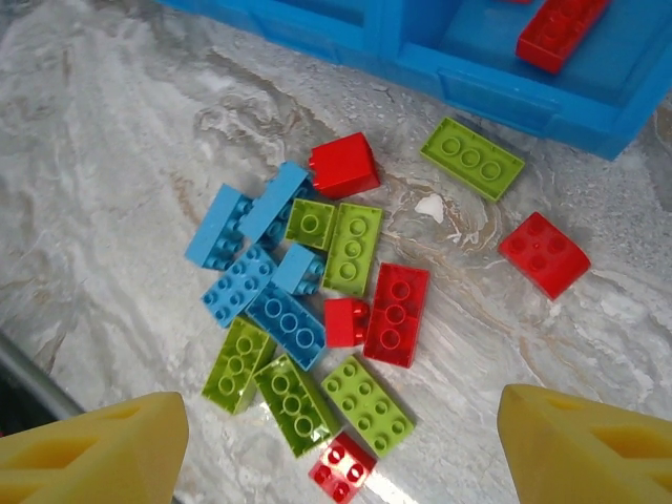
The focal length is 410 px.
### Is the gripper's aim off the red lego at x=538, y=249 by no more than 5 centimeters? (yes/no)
No.

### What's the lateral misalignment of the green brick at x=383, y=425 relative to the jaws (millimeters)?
Close to 30 millimeters right.

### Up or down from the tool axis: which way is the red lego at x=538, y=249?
It's down in the gripper's frame.

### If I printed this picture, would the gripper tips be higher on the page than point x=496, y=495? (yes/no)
Yes.

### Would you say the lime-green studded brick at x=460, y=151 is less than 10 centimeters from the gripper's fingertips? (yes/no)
No.

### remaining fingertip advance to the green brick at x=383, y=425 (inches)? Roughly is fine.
The green brick at x=383, y=425: 5 inches.

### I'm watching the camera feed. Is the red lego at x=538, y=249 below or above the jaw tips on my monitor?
In the image, the red lego at x=538, y=249 is above the jaw tips.

